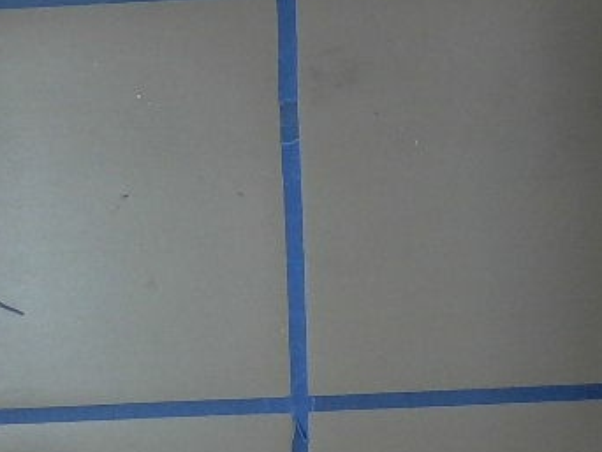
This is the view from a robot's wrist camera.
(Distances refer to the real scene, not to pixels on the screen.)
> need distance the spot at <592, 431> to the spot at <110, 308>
Around 29.5 cm.
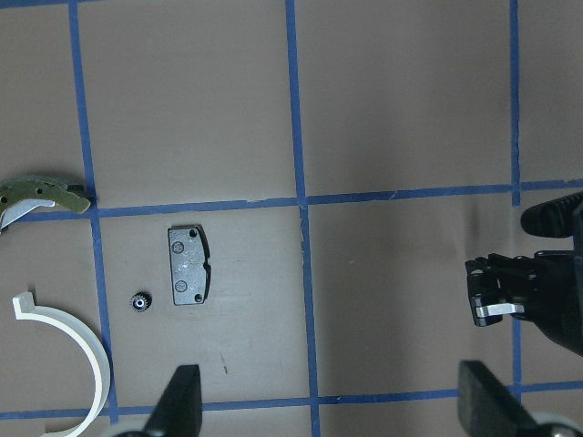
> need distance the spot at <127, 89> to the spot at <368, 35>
Around 27.4 cm.
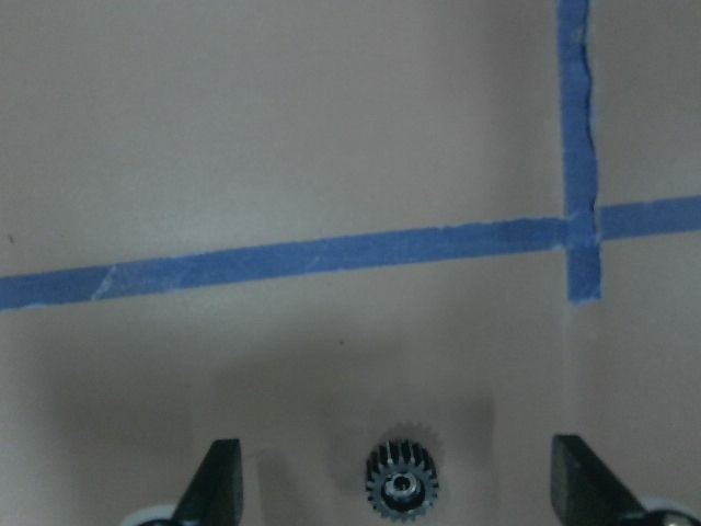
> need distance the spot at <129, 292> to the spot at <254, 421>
Around 5.1 cm.
